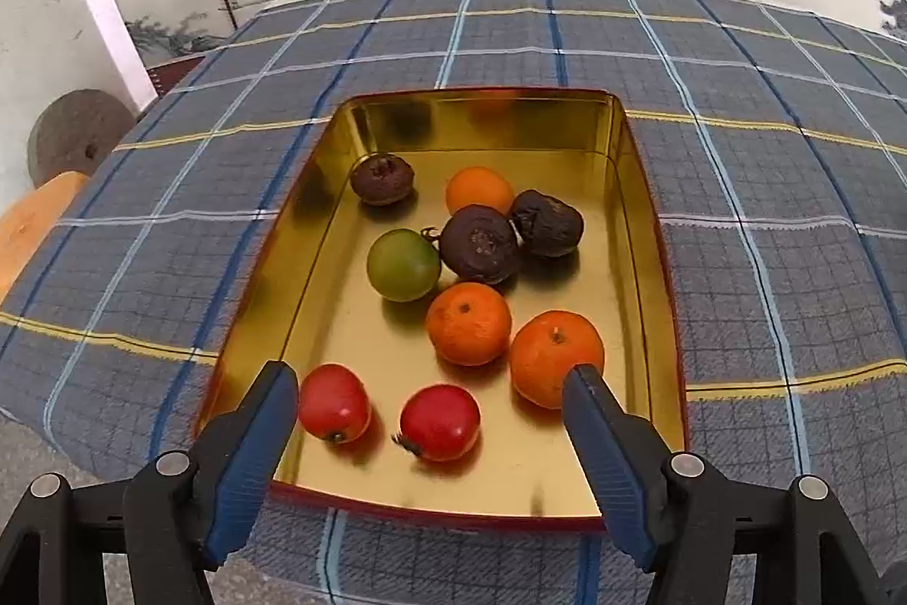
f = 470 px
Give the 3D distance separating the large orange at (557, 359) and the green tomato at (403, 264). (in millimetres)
82 millimetres

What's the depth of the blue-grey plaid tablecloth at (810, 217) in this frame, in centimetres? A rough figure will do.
23 centimetres

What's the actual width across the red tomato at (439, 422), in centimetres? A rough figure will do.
3 centimetres

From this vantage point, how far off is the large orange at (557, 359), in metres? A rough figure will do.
0.17 metres

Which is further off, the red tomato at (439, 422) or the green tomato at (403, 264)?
the green tomato

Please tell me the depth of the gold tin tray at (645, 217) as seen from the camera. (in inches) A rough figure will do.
8 inches

